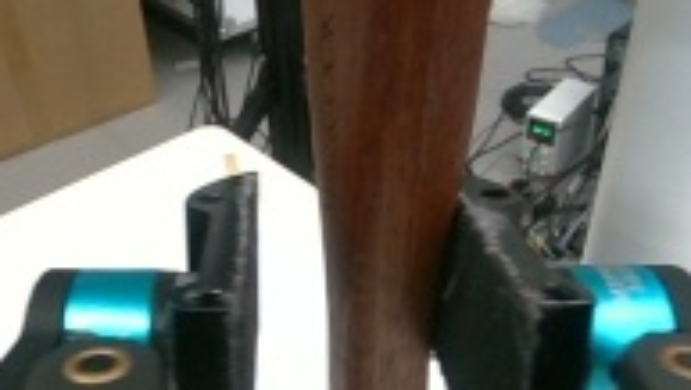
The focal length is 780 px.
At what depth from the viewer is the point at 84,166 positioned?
1972mm

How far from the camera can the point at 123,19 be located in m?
2.066

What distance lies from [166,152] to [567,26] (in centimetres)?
203.3

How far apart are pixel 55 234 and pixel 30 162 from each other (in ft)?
4.699

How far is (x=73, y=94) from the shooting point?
2070 mm

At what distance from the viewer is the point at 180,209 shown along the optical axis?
2.347 feet

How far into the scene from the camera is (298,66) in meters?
1.578

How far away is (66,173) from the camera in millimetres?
1953

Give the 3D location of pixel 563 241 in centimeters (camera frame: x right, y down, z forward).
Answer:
(44.4, 9.7, 165.6)

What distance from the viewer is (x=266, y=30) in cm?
154.1

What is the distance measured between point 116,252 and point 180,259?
0.204 feet

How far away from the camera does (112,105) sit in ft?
7.081

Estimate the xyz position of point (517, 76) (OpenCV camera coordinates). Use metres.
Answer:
(0.486, -0.338, 2.306)

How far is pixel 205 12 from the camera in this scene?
64.87 inches

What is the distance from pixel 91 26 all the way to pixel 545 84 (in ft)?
4.104

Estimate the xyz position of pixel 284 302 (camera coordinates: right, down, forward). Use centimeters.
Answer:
(-4.9, 8.5, 61.1)
